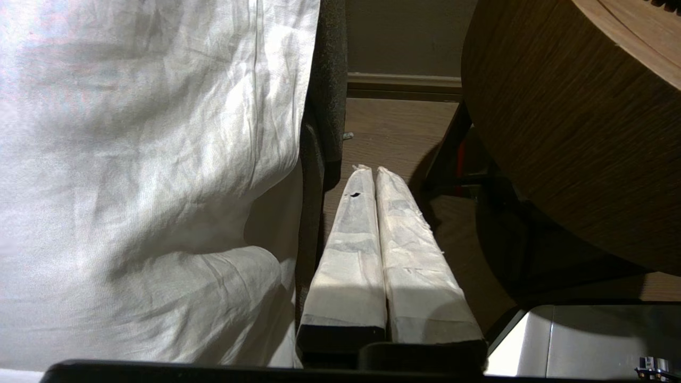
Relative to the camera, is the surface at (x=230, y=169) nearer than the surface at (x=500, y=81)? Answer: yes
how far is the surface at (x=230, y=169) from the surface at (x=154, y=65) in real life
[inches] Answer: 2.2 inches
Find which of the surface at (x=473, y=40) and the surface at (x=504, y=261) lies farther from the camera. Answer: the surface at (x=504, y=261)
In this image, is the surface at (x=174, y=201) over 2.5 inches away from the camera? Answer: yes
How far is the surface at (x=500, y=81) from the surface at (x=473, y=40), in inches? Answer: 2.5 inches
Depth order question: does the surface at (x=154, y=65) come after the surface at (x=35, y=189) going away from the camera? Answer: yes
